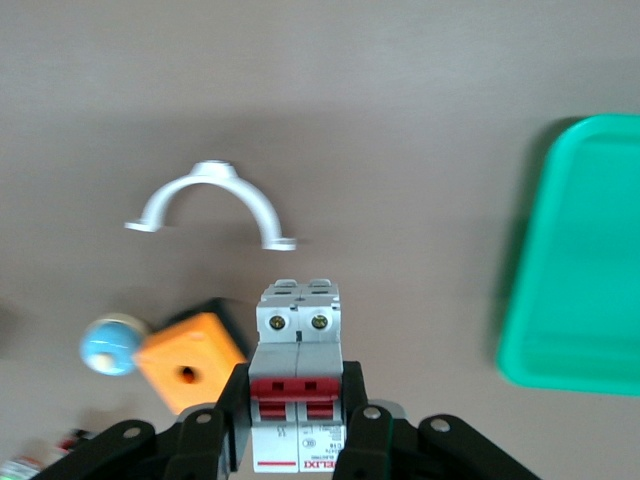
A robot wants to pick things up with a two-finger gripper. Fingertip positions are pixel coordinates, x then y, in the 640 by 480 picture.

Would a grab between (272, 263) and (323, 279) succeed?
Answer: No

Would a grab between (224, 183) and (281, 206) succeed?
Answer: No

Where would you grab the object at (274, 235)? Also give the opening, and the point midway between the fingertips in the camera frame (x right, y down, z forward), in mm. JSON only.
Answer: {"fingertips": [[216, 192], [218, 147]], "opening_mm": 41, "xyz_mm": [-95, -64, 350]}

